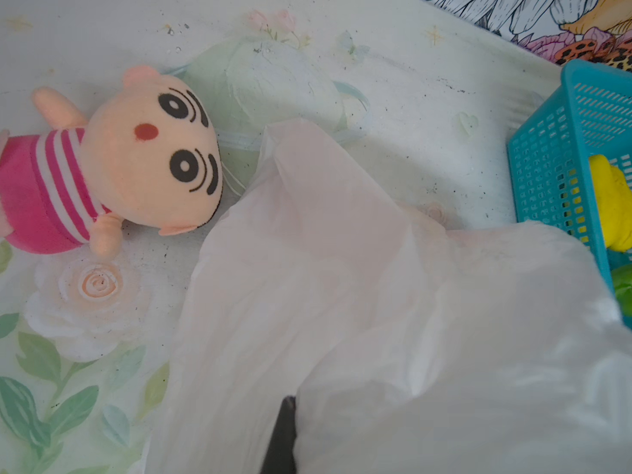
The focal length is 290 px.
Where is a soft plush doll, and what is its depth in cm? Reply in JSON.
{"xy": [130, 164], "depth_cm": 20.5}
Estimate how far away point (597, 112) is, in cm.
40.9
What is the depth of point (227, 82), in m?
0.333
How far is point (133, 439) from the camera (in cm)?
24.9
